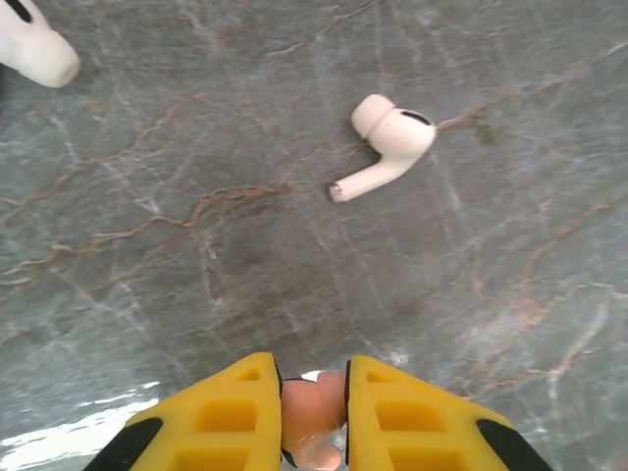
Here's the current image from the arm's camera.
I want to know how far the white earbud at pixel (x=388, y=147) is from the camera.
10.5 cm
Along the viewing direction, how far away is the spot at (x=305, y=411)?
8.7 cm
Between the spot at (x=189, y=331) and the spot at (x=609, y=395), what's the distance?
15.5 cm
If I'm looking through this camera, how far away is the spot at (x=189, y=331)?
10.8 cm
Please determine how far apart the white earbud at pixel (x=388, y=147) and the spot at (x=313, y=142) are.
2.1 cm
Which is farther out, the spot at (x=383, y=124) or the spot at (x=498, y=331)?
The spot at (x=498, y=331)
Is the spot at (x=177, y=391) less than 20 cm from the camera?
Yes
